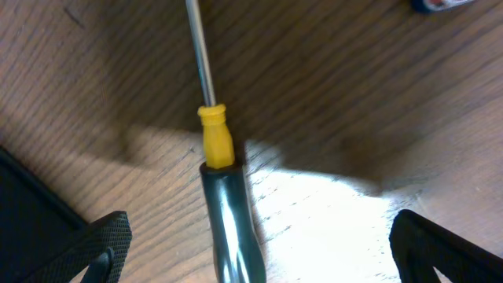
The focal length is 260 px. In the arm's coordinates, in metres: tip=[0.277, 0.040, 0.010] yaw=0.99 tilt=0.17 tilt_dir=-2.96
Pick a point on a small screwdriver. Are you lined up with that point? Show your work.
Small screwdriver: pixel (240, 267)
Where the gripper would land: (252, 213)
Error right in the image ≈ -0.004 m
Error up in the image ≈ -0.024 m
Image right, in the arm's axes = (cos(yaw), sin(yaw)) = (cos(0.99), sin(0.99)) = (0.549, 0.836)
Image up, in the arm's axes = (-sin(yaw), cos(yaw)) = (-0.836, 0.549)
Move = error right × image right + error up × image up = -0.004 × (0.549, 0.836) + (-0.024) × (-0.836, 0.549) = (0.018, -0.017) m
New position = tip + move = (0.277, 0.040) + (0.018, -0.017) = (0.295, 0.023) m
Length of the move = √(0.018² + (-0.017)²) = 0.025 m
Lined up (within 0.02 m)? 0.025 ≥ 0.02, so no
